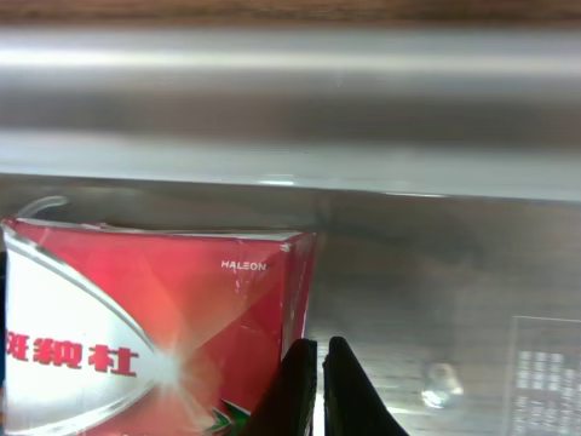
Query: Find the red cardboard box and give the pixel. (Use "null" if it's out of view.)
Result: <153, 327>
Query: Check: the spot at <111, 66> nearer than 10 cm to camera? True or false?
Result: False.
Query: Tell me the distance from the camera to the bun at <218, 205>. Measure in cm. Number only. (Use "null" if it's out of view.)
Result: null
